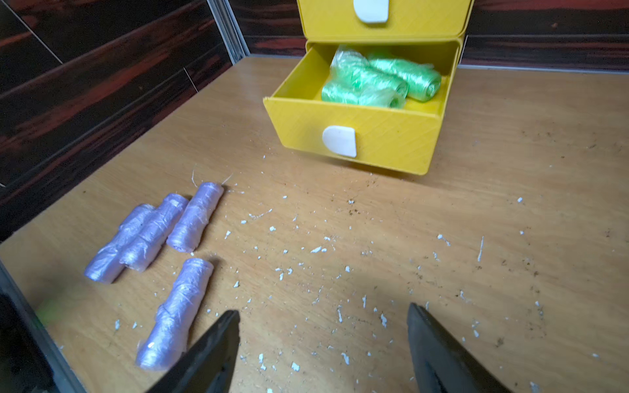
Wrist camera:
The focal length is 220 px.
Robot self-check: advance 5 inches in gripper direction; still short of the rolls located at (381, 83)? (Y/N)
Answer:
Y
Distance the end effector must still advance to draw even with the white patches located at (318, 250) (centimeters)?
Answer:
16.1 centimeters
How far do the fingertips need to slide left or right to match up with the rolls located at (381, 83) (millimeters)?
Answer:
75 millimeters right
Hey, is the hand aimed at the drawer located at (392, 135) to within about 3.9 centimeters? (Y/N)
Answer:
N
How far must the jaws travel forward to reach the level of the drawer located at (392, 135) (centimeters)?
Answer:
15.0 centimeters
